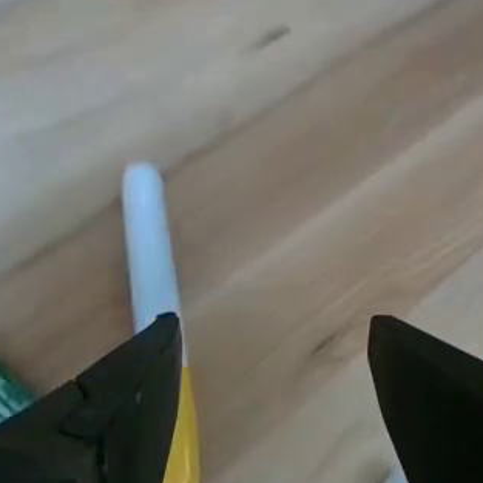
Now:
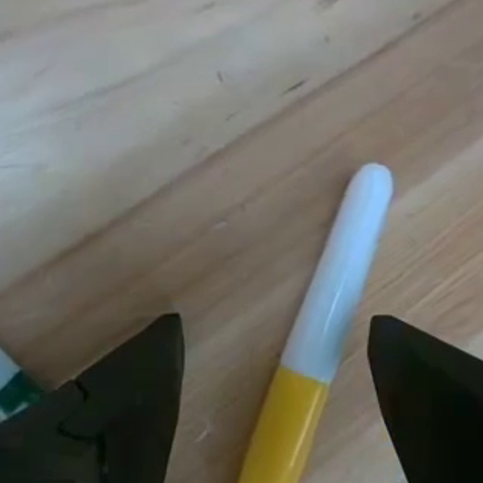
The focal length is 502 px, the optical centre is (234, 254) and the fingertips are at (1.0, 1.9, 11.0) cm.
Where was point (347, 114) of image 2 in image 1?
[270, 144]
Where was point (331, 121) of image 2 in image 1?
[256, 149]
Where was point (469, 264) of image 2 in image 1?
[377, 271]
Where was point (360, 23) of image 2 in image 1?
[278, 69]
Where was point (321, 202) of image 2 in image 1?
[249, 217]
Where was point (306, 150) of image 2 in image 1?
[235, 173]
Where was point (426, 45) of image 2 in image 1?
[334, 86]
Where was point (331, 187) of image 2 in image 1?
[257, 204]
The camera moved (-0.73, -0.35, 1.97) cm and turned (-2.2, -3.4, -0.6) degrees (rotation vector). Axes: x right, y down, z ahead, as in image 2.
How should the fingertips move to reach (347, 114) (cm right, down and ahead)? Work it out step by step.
Match in image 1: (270, 144)
Lens distortion: small
Corrected for the turn = (270, 144) rotated by (2.2, 3.4, 0.6) degrees = (302, 123)
Disparity in x = 302 - 347 = -45 px
Pixels from centre = 302 - 234 = 68 px
Depth = (focal length * move right - pixels from centre * move ahead) / disparity = (502 * (-0.73) - 68 * 1.97) / (-45) = (-366.46 - 133.96) / (-45) = -500.42 / (-45) = 11.1 cm
Right of the camera = (x - centre x) * depth / focal length = (347 - 234) * 11.1 / 502 = 2.5 cm
Down from the camera = (y - centre y) * depth / focal length = (114 - 254) * 11.1 / 502 = -3.1 cm
Offset = (right, down, depth) - fingertips = (2.5, -3.1, 11.1) - (1.0, 1.9, 11.0) = (1.5, -5.0, 0.1) cm
If I closed now, would that point be between the fingertips? no
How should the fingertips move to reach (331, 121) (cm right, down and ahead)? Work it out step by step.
Match in image 1: (256, 149)
Lens distortion: small
Corrected for the turn = (256, 149) rotated by (2.2, 3.4, 0.6) degrees = (288, 129)
Disparity in x = 288 - 331 = -43 px
Pixels from centre = 288 - 234 = 54 px
Depth = (focal length * move right - pixels from centre * move ahead) / disparity = (502 * (-0.73) - 54 * 1.97) / (-43) = (-366.46 - 106.38) / (-43) = -472.84 / (-43) = 11.0 cm
Right of the camera = (x - centre x) * depth / focal length = (331 - 234) * 11.0 / 502 = 2.1 cm
Down from the camera = (y - centre y) * depth / focal length = (121 - 254) * 11.0 / 502 = -2.9 cm
Offset = (right, down, depth) - fingertips = (2.1, -2.9, 11.0) - (1.0, 1.9, 11.0) = (1.1, -4.8, 0.0) cm
If I closed now, would that point be between the fingertips? no
